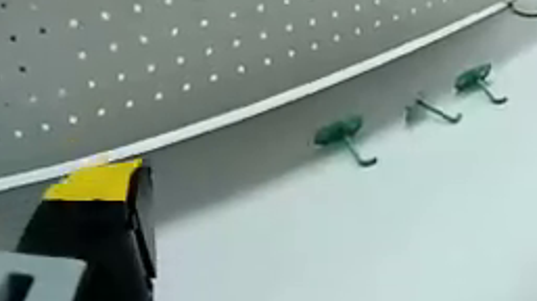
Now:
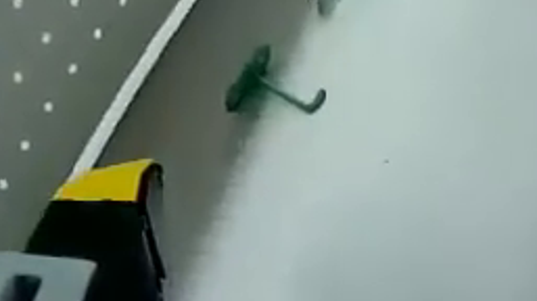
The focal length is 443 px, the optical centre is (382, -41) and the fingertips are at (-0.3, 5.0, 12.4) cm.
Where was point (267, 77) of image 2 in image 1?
[350, 137]
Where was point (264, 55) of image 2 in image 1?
[356, 123]
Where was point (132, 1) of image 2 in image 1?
[273, 65]
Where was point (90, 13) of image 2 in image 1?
[243, 55]
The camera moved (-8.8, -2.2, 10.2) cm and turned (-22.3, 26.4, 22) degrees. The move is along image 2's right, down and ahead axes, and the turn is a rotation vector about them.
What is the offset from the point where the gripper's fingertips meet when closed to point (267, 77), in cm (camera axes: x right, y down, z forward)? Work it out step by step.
Match in image 1: (350, 137)
Lens distortion: too large to triangulate
Estimated depth ≈ 24.0 cm
Right of the camera ≈ -6.5 cm
Down from the camera ≈ 6.7 cm
Offset = (right, down, depth) - fingertips = (-6.5, 6.7, 24.0) - (-0.3, 5.0, 12.4) = (-6.2, 1.7, 11.6) cm
Between the fingers? no
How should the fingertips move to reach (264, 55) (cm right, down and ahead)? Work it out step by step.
Match in image 1: (356, 123)
Lens distortion: too large to triangulate
Estimated depth ≈ 23.6 cm
Right of the camera ≈ -6.5 cm
Down from the camera ≈ 5.3 cm
Offset = (right, down, depth) - fingertips = (-6.5, 5.3, 23.6) - (-0.3, 5.0, 12.4) = (-6.2, 0.3, 11.2) cm
Between the fingers? no
